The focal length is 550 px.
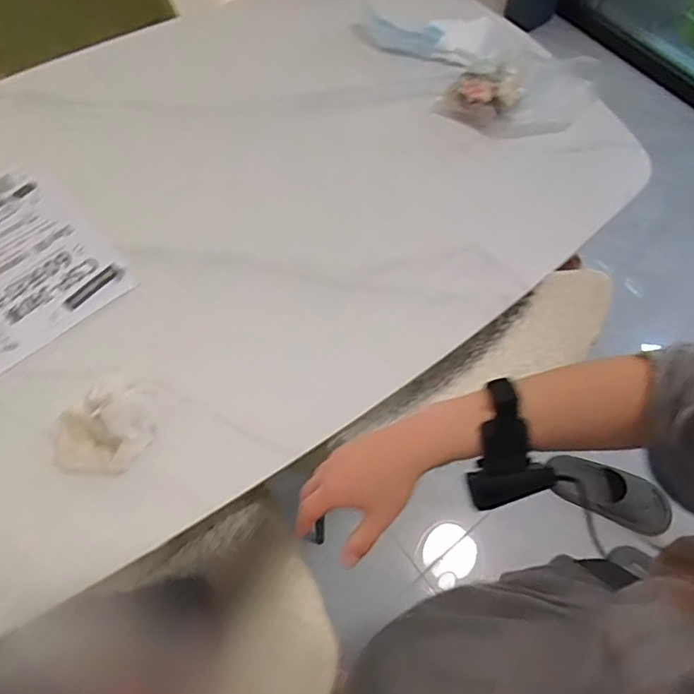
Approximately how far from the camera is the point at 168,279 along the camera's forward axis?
72.8cm

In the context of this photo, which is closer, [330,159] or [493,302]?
[493,302]

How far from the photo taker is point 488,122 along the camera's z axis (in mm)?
905

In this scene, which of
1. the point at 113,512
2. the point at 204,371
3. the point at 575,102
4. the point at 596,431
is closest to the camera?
the point at 596,431

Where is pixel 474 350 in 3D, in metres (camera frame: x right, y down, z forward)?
(0.183, 0.004, 0.787)

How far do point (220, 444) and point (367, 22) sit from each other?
32.24 inches

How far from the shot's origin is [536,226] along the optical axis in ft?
3.568

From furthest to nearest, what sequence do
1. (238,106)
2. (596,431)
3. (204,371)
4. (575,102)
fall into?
(238,106)
(575,102)
(204,371)
(596,431)

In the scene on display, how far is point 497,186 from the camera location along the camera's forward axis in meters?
1.017

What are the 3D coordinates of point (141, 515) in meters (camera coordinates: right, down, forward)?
(-0.224, 0.184, 0.606)

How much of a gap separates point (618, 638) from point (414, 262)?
0.537 metres

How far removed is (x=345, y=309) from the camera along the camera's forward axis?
30.48 inches

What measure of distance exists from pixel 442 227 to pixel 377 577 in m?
0.884

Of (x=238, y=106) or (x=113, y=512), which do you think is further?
(x=238, y=106)

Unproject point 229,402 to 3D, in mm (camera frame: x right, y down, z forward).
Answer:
(-160, 75, 747)

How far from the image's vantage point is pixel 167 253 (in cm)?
73.7

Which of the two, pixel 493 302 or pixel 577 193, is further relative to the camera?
pixel 577 193

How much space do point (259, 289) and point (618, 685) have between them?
59.3 cm

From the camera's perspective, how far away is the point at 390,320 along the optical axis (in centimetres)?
77.5

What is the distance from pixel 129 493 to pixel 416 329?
1.374 ft

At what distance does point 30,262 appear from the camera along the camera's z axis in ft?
2.431

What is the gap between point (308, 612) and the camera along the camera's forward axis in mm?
546

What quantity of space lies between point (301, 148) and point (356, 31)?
10.35 inches
